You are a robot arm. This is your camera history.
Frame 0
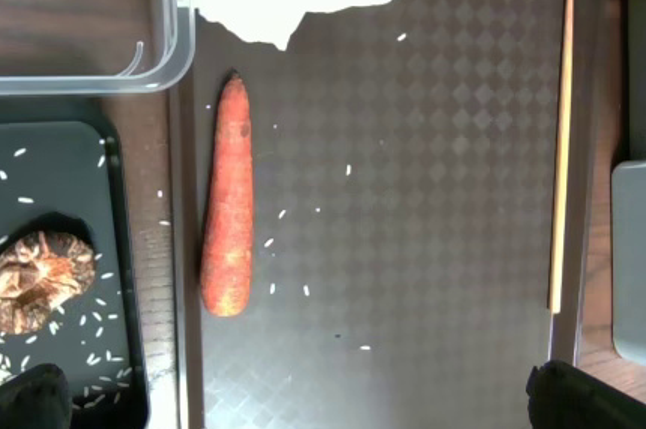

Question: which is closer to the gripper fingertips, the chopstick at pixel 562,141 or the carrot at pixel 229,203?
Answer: carrot

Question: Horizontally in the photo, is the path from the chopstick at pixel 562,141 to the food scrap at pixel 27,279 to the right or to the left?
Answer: left

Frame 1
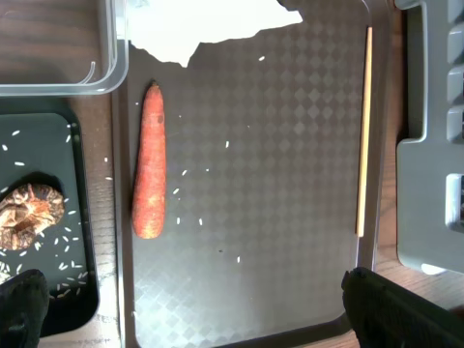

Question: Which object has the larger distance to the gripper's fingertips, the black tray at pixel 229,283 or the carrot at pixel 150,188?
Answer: black tray

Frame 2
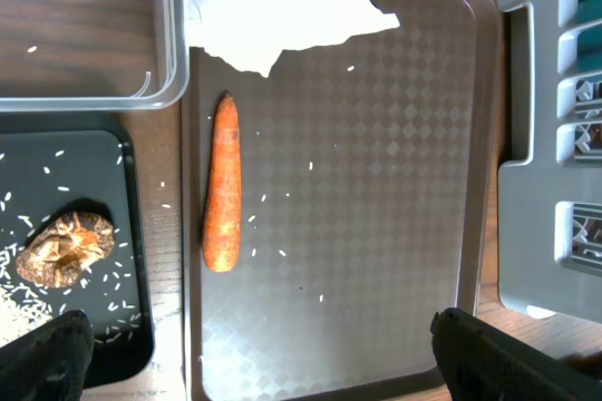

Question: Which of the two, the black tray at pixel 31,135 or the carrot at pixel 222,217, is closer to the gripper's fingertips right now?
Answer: carrot

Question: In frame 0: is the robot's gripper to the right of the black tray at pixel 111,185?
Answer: Yep.

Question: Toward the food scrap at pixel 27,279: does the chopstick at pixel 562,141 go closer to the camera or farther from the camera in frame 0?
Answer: closer

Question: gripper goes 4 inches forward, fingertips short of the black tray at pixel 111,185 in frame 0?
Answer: Yep.

